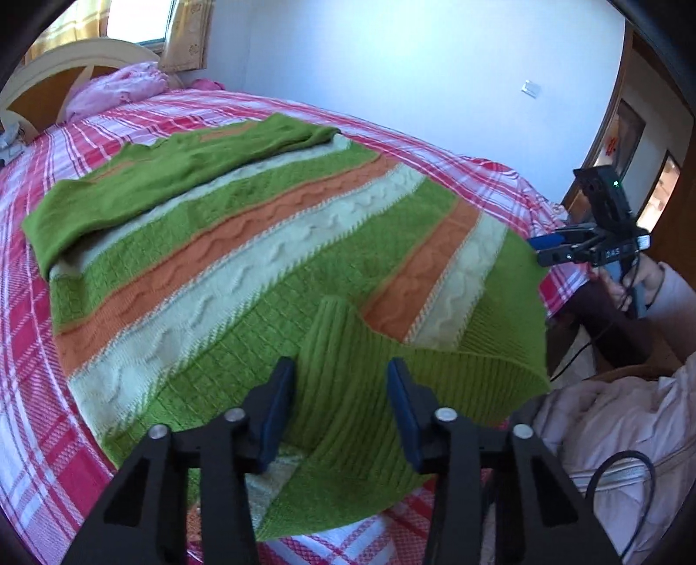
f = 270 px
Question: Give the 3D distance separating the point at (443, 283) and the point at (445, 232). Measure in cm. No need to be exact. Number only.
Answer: 7

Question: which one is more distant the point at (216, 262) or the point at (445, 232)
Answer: point at (445, 232)

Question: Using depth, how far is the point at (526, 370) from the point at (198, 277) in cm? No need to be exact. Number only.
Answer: 18

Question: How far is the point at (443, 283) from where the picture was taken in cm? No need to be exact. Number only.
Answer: 18

